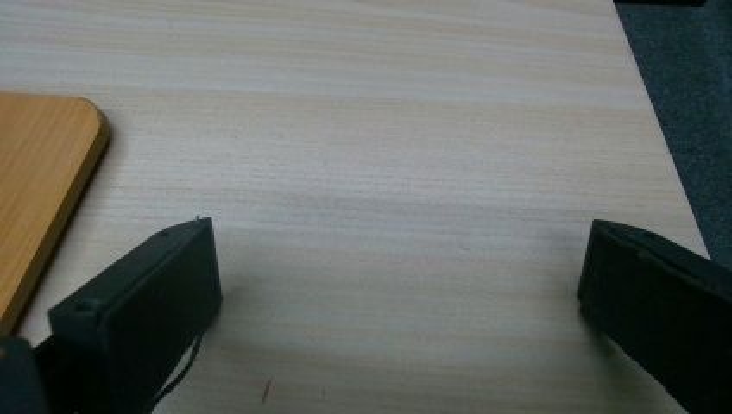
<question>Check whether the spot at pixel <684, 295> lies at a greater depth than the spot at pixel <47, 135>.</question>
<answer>no</answer>
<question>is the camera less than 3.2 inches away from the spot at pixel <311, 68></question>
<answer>no</answer>
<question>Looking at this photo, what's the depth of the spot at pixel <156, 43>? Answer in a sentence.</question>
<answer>Its depth is about 5.5 inches.</answer>
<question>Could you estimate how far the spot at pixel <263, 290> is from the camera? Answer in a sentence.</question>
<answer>Its depth is about 3.9 inches.</answer>
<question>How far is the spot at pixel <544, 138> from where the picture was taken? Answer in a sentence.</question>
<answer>The spot at pixel <544, 138> sits about 4.8 inches away.</answer>
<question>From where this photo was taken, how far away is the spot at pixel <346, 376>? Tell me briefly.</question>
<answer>Roughly 3.5 inches from the viewpoint.</answer>
